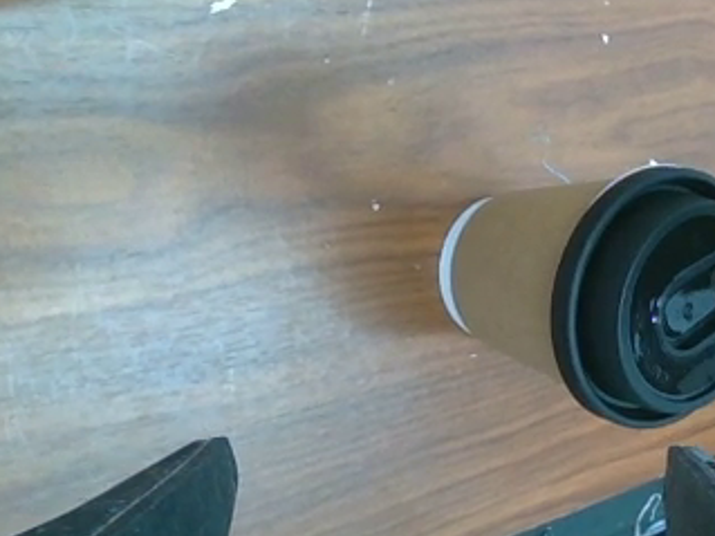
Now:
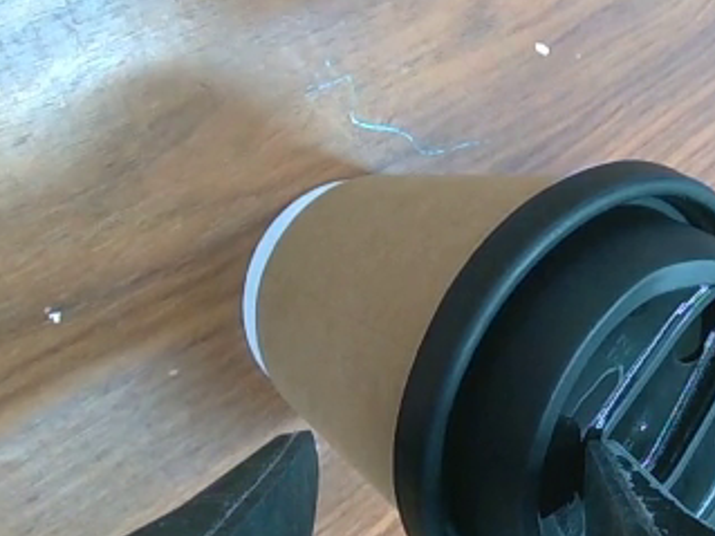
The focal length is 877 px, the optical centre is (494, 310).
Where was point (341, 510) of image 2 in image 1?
[475, 406]
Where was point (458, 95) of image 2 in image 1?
[601, 171]
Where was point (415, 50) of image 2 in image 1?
[585, 137]
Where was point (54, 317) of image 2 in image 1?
[375, 206]
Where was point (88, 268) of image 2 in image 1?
[399, 187]
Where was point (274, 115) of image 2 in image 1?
[507, 144]
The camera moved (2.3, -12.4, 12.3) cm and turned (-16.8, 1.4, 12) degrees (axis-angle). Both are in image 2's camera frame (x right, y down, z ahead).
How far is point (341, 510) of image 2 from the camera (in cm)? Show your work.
In image 1: (475, 406)
Lens distortion: small
With the camera's turn undone = (475, 406) rotated by (16.8, -1.4, -12) degrees = (447, 153)
Disparity in y = 153 - 510 = -357 px
Pixels from centre = 153 - 310 = -157 px
Depth = (focal length * move down - pixels from centre * move ahead) / disparity = (877 * (-12.4) - (-157) * 12.3) / (-357) = (-10874.8 - (-1931.1)) / (-357) = -8943.7 / (-357) = 25.1 cm
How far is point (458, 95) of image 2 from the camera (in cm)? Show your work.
In image 1: (601, 171)
Lens distortion: small
With the camera's turn undone = (601, 171) rotated by (16.8, -1.4, -12) degrees = (526, -131)
Disparity in y = -131 - 95 = -226 px
Pixels from centre = -131 - 310 = -441 px
Depth = (focal length * move down - pixels from centre * move ahead) / disparity = (877 * (-12.4) - (-441) * 12.3) / (-226) = (-10874.8 - (-5424.3)) / (-226) = -5450.5 / (-226) = 24.1 cm
